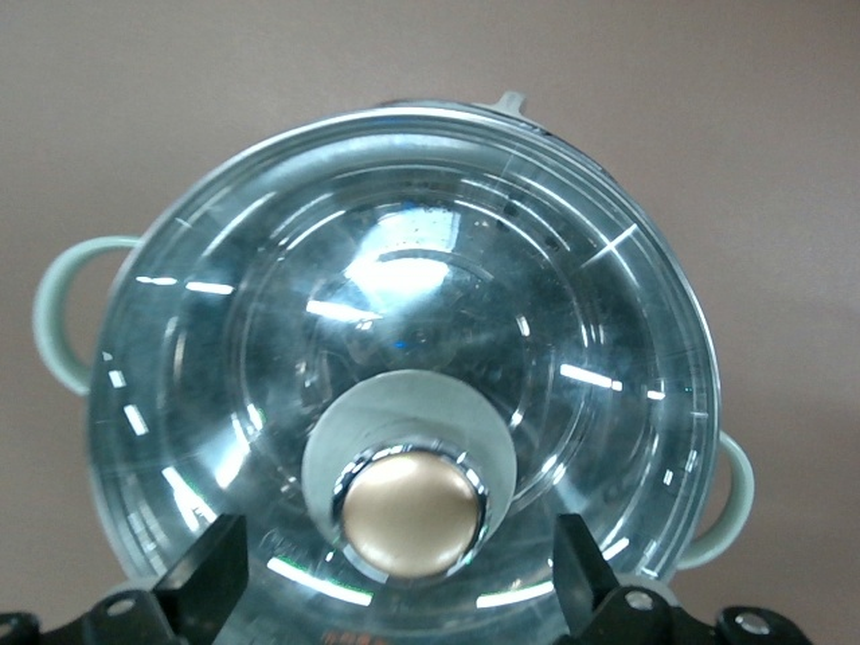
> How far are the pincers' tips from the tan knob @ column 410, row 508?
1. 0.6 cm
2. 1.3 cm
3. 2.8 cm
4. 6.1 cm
3
